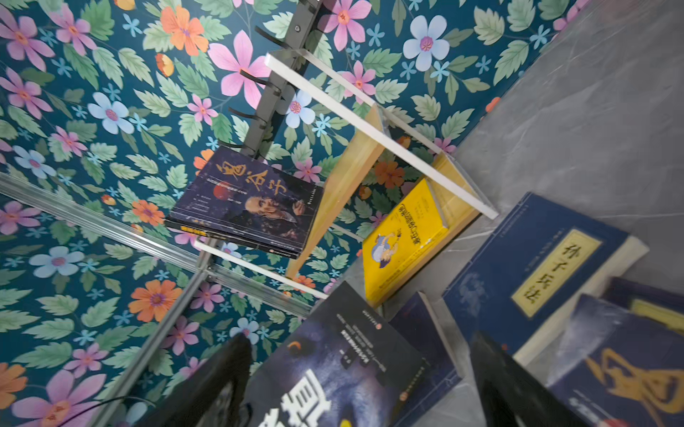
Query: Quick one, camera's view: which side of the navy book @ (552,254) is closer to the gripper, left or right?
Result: left
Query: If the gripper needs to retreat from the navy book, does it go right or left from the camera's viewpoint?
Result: left
